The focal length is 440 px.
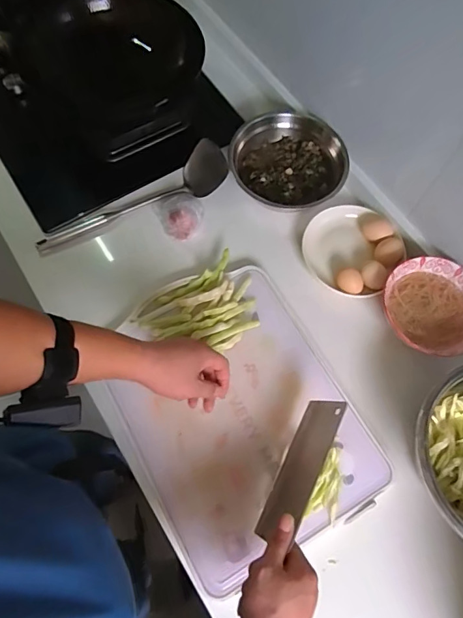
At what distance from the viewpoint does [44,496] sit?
0.376m

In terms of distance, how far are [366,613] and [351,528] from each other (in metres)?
0.107

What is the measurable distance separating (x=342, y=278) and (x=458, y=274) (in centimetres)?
18.5

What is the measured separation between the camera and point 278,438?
645mm

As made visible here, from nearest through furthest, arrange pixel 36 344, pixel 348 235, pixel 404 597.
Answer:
pixel 36 344
pixel 404 597
pixel 348 235

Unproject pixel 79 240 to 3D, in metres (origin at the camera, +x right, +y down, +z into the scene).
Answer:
(-0.273, -0.123, 0.779)

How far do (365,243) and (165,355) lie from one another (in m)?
0.449

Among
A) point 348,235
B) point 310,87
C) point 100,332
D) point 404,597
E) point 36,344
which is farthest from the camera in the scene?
point 310,87

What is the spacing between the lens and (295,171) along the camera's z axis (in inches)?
32.29

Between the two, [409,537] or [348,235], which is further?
[348,235]

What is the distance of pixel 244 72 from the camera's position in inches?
37.59

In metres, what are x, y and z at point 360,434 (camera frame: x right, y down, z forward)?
(0.194, 0.188, 0.653)

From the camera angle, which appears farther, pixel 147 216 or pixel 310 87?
pixel 310 87

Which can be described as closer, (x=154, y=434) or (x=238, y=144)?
(x=154, y=434)

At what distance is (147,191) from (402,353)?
53.5cm

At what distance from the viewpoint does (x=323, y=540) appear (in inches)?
23.86

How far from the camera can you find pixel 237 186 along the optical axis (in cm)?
78.6

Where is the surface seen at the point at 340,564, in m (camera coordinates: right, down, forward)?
(0.151, 0.355, 0.609)

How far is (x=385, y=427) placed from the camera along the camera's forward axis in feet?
2.222

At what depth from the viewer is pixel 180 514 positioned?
24.32 inches

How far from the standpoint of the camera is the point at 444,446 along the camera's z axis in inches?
25.23

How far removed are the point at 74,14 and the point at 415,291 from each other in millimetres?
809

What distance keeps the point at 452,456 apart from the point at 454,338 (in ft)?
0.593
